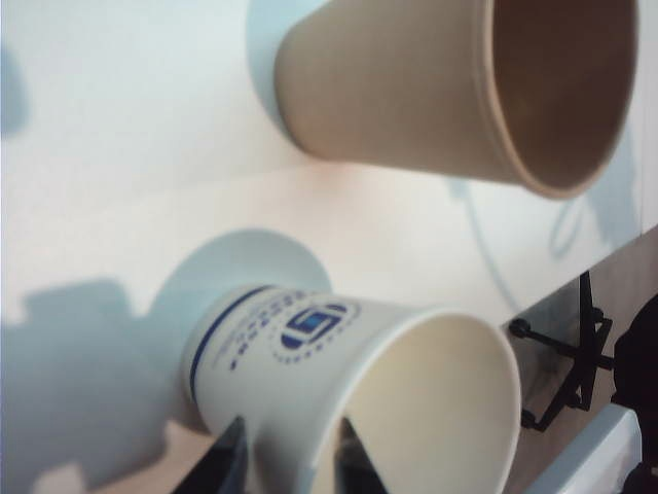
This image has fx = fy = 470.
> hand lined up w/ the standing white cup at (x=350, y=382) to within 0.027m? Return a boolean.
true
